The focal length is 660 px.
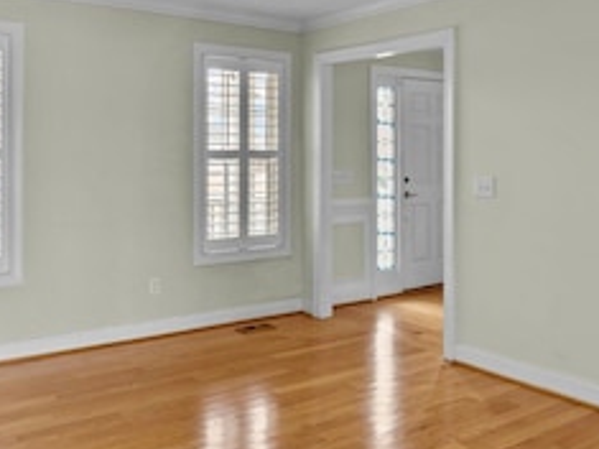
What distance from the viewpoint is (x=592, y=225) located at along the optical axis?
3.76m

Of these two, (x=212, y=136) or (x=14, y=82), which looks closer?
(x=14, y=82)

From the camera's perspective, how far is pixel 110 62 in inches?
169

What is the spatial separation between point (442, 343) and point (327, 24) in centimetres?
250

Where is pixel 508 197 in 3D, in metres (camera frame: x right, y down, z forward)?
(1.20, -0.18, 4.13)

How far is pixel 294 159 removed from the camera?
17.7 ft

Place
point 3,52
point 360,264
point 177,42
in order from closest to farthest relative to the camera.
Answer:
point 3,52 → point 177,42 → point 360,264

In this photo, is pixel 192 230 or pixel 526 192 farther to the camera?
pixel 192 230

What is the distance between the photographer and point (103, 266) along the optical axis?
173 inches

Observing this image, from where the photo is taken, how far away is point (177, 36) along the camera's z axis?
4586 millimetres

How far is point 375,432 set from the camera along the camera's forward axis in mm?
3331

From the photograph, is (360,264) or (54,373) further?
(360,264)

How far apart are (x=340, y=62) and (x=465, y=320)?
2218mm

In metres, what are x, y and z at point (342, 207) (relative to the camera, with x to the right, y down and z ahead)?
(0.33, -0.17, 5.83)

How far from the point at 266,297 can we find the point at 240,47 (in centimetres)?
198

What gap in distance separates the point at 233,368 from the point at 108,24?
7.87ft

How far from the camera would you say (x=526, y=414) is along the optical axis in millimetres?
3670

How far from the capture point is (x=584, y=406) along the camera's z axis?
3.82 meters

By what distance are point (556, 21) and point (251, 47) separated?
2.19 meters

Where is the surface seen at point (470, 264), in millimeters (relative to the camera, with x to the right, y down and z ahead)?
(1021, 220, 4331)

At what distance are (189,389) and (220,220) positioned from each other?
156 centimetres

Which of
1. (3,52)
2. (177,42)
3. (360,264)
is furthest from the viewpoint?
(360,264)

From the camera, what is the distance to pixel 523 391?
401 cm
